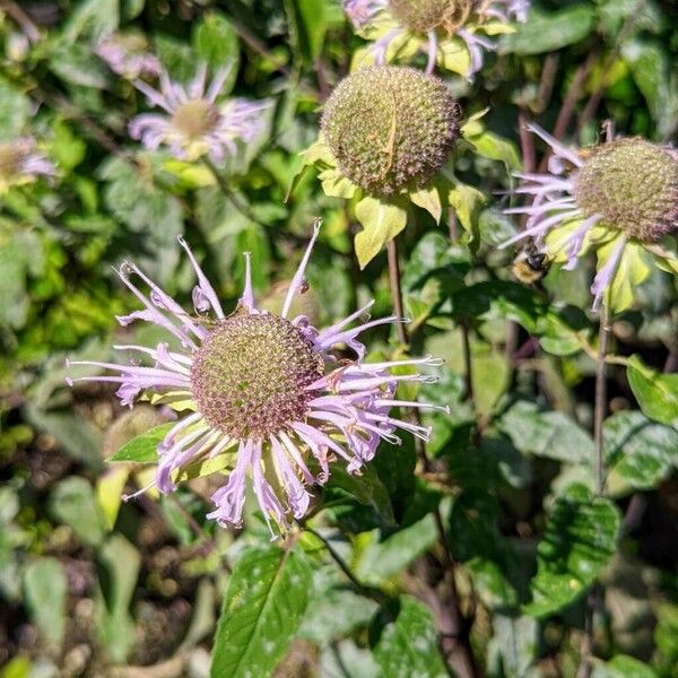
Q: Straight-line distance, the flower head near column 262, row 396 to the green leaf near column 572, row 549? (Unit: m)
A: 0.077 metres.
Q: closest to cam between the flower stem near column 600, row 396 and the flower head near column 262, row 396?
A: The flower head.
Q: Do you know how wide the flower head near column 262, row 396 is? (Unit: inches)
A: 2.2 inches.
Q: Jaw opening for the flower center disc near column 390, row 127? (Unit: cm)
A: 2.2 centimetres.
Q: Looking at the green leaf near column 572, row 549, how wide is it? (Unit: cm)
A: 1.3 centimetres.
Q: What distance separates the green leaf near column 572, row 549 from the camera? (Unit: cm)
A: 23.8 centimetres.
